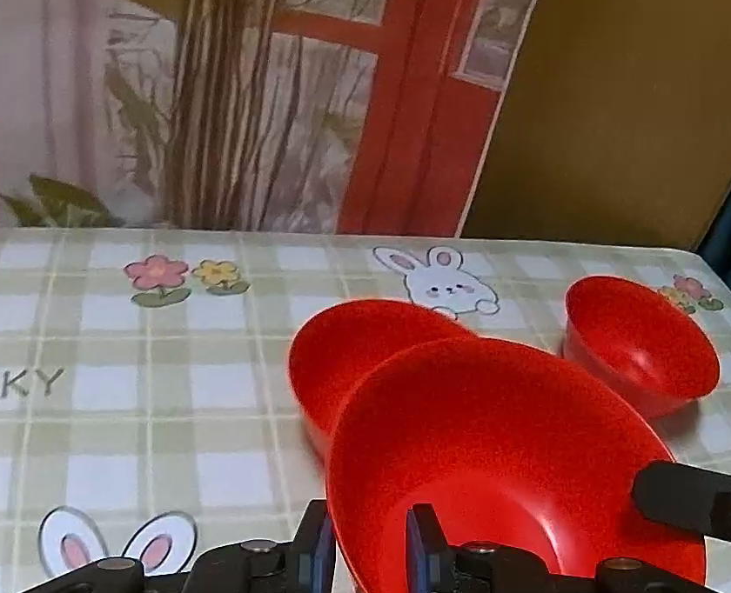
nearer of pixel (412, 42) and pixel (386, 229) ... Pixel (412, 42).
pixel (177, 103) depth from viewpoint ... 17.6 inches.
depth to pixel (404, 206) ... 21.6 inches.
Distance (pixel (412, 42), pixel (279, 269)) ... 7.6 inches.
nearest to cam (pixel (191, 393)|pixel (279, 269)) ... Pixel (191, 393).
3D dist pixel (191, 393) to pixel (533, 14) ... 15.7 inches.
